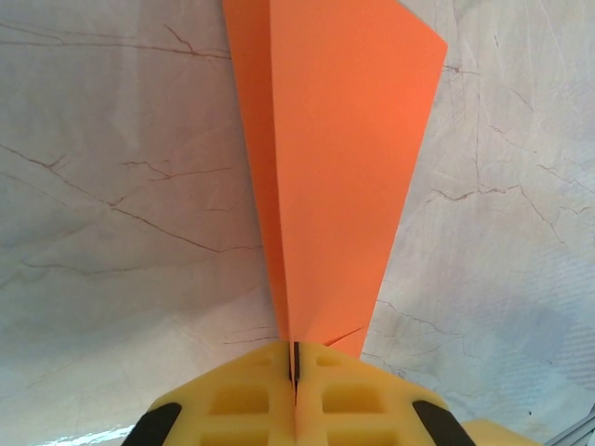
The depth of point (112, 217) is 8.5 cm.
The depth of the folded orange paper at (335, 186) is 11.6 cm.
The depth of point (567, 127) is 18.9 cm.
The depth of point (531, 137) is 17.3 cm.
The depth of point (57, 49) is 7.0 cm.
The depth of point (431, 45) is 12.0 cm.
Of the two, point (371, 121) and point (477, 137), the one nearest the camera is point (371, 121).
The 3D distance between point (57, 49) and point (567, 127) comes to 22.4 cm.
